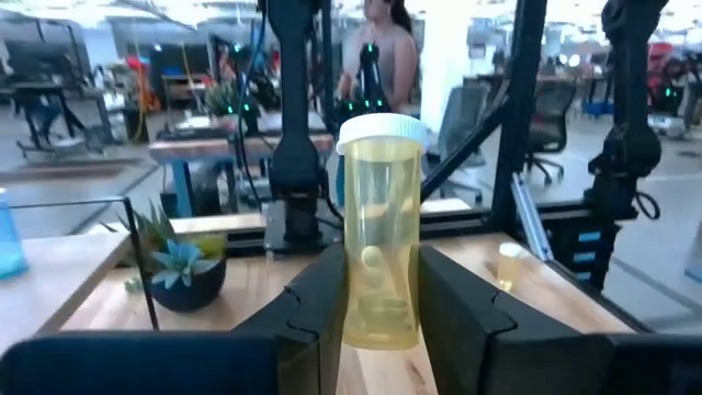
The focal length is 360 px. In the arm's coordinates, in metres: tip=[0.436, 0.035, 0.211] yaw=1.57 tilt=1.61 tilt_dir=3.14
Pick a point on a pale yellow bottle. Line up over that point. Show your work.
Pale yellow bottle: at (381, 146)
Spot straight below the gripper: (386, 262)
Gap right in the image ≈ -0.001 m
Gap up in the image ≈ 0.003 m
Image right, in the arm's axes = (cos(yaw), sin(yaw)) = (cos(1.57), sin(1.57)) = (0.001, 1.000)
Image up, in the arm's axes = (-sin(yaw), cos(yaw)) = (-1.000, 0.001)
Move = gap right · image right + gap up · image up = -0.001 · (0.001, 1.000) + 0.003 · (-1.000, 0.001) = (-0.003, -0.001) m
New position = tip + move = (0.436, 0.035) + (-0.003, -0.001) = (0.433, 0.034) m
Length of the move = √((-0.003)² + (-0.001)²) = 0.003 m
Already lined up (within 0.02 m)? 0.003 < 0.02, so yes
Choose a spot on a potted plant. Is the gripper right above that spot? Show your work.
Potted plant: at (183, 259)
Spot straight below the gripper: (386, 262)
Gap right in the image ≈ -0.211 m
Gap up in the image ≈ 0.270 m
Image right, in the arm's axes = (cos(yaw), sin(yaw)) = (cos(1.57), sin(1.57)) = (0.001, 1.000)
Image up, in the arm's axes = (-sin(yaw), cos(yaw)) = (-1.000, 0.001)
Move = gap right · image right + gap up · image up = -0.211 · (0.001, 1.000) + 0.270 · (-1.000, 0.001) = (-0.270, -0.211) m
New position = tip + move = (0.436, 0.035) + (-0.270, -0.211) = (0.166, -0.176) m
Length of the move = √((-0.270)² + (-0.211)²) = 0.343 m
Lined up (within 0.02 m)? 0.343 ≥ 0.02, so no
